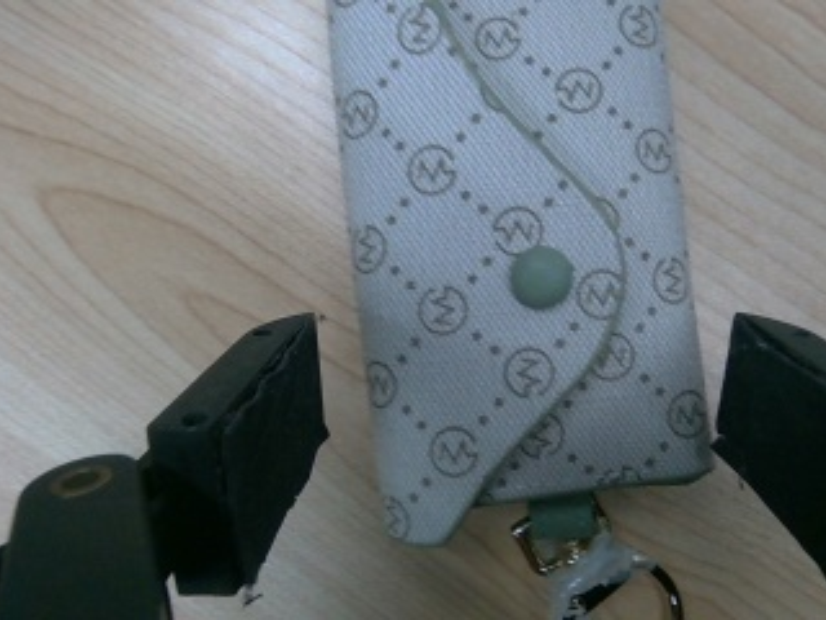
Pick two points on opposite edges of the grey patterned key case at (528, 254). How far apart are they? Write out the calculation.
True span ≈ 6.0 cm
Edge pixels: (356, 275), (684, 236)
Span in the image = √((684 - 356)² + (275 - 236)²) = 330 px
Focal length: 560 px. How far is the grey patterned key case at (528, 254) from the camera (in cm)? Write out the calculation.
Distance from the camera = focal length × true span / span in the image = 560 × 6.0 / 330 = 10.2 cm
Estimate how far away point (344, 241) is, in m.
0.121
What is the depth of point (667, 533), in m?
0.119
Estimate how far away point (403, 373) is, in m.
0.097
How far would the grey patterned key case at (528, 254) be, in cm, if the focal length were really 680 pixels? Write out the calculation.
Distance from the camera = focal length × true span / span in the image = 680 × 6.0 / 330 = 12.4 cm
